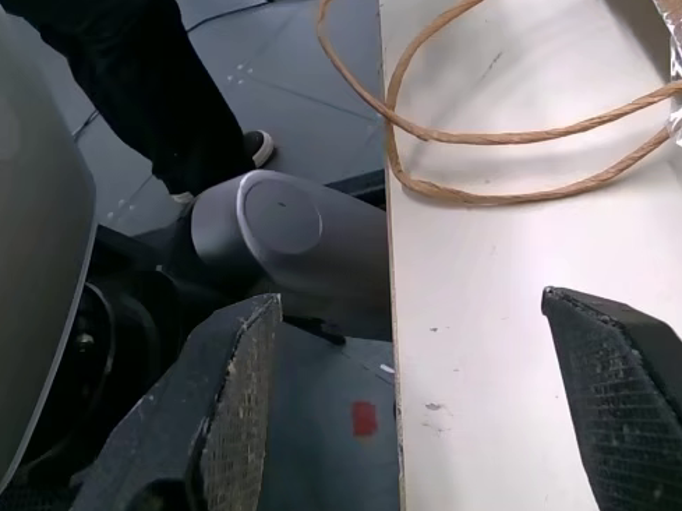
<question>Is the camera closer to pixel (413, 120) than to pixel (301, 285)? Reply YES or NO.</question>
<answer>YES</answer>
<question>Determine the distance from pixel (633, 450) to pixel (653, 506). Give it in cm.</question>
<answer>Best guess: 0.7 cm.</answer>
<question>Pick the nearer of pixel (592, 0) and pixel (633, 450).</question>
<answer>It looks like pixel (633, 450) is nearer.</answer>
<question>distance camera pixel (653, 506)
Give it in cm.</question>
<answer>About 6.6 cm.</answer>
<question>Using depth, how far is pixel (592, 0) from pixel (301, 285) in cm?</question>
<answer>The distance is about 22.5 cm.</answer>
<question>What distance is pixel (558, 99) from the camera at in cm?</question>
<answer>Pixel (558, 99) sits about 19.6 cm away.</answer>
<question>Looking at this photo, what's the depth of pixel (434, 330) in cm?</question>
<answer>17.1 cm.</answer>
